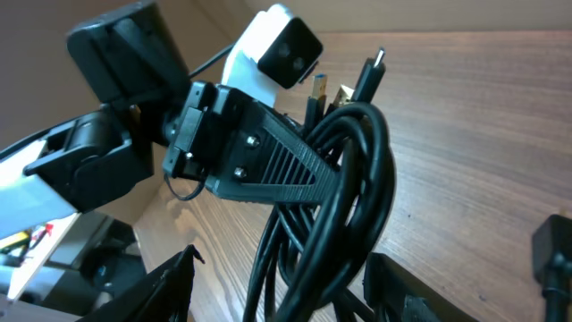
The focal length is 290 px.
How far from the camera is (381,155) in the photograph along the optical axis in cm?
11.7

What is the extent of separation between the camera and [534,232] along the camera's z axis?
313 millimetres

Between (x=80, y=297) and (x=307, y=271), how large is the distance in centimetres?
254.7

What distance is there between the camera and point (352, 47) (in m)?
0.67

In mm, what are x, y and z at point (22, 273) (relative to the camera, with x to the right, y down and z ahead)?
(-1539, 668, 1700)

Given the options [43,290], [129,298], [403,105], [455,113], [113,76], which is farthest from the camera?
[43,290]

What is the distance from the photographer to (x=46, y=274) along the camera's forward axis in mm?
1911

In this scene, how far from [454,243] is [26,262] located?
2.30m

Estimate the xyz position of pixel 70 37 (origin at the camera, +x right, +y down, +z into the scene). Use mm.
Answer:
(-144, -83, 194)

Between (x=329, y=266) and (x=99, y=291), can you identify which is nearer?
(x=329, y=266)

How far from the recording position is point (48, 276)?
6.277 feet

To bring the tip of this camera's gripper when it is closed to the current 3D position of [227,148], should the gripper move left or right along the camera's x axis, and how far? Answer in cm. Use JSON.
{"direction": "left", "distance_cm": 3.5}

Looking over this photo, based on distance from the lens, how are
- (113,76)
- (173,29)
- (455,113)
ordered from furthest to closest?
(173,29) > (455,113) > (113,76)

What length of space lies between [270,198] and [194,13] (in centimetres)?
84.7

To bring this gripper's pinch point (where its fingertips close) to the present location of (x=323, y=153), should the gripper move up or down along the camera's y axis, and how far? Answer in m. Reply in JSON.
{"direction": "up", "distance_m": 0.039}

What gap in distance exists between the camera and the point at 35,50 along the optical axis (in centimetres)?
67.0

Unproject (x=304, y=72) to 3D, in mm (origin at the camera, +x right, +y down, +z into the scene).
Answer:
(15, -63, 210)

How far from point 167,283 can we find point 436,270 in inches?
14.57

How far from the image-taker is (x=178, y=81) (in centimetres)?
22.1

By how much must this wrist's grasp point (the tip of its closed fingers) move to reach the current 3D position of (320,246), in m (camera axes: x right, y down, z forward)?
(0.015, -0.002, 0.017)

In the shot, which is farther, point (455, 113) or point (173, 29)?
point (173, 29)

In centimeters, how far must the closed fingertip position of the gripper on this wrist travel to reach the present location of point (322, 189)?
6.9

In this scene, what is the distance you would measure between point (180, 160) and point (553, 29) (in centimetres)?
53.5

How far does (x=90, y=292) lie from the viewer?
2044mm

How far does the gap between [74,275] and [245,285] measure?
210.2 centimetres

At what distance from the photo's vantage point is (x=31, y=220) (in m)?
0.24

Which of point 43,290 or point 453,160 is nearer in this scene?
point 453,160
